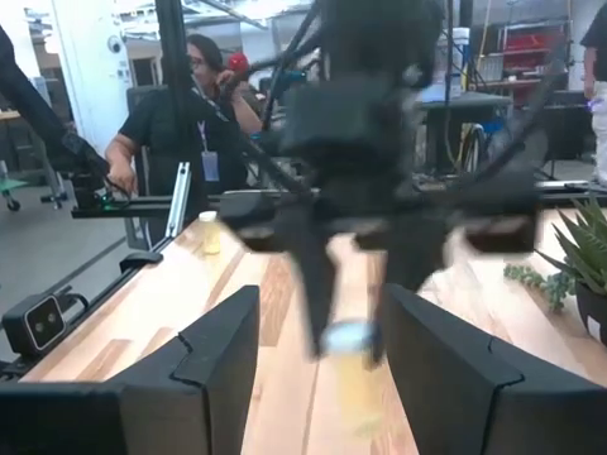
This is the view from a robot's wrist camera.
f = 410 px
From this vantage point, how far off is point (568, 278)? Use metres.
approximately 0.41 meters

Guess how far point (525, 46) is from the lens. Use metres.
approximately 3.79 meters

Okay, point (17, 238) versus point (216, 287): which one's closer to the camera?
point (216, 287)

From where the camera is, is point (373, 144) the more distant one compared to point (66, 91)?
nope

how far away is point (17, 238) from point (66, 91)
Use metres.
approximately 1.40 meters

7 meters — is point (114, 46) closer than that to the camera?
yep

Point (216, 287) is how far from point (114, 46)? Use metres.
approximately 3.90 meters

